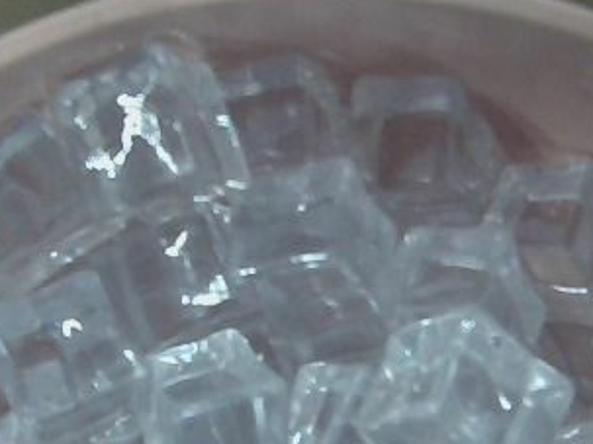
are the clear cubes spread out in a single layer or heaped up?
they're heaped up on top of each other.
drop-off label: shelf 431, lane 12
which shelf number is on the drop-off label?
shelf 431
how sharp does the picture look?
a bit soft and grainy
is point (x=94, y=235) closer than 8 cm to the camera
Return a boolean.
false
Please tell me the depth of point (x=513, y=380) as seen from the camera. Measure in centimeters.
15.3
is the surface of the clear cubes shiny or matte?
shiny
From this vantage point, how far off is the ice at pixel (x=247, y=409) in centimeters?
15.6
